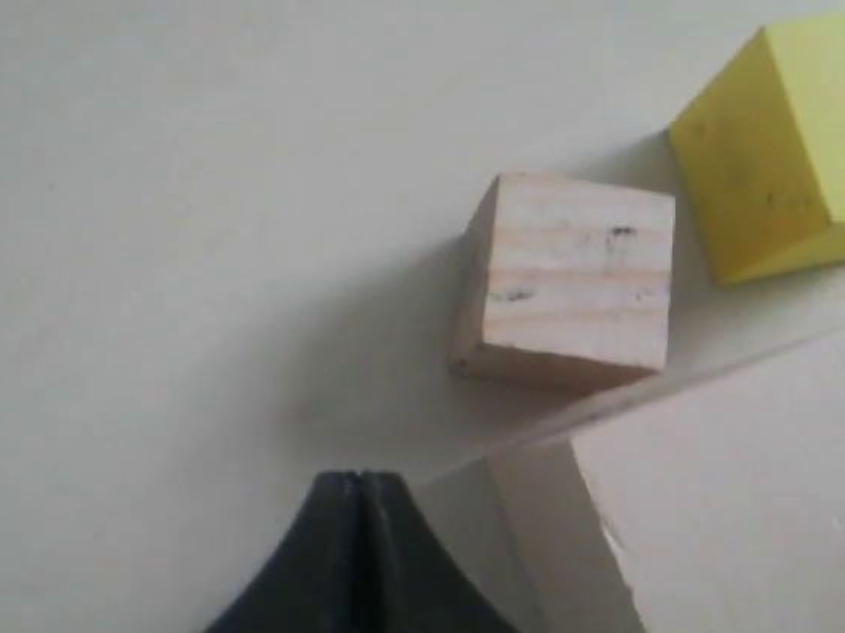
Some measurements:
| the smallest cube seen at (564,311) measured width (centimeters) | 5 |
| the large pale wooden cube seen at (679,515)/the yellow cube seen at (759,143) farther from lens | yellow cube |
